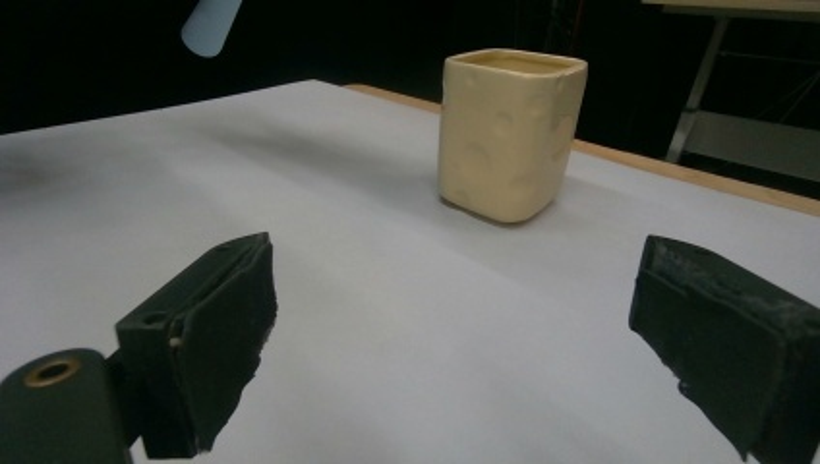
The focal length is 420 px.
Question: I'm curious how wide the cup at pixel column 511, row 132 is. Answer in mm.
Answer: 96 mm

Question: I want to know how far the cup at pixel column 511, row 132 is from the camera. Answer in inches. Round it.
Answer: 11 in

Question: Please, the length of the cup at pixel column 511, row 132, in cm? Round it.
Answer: 14 cm

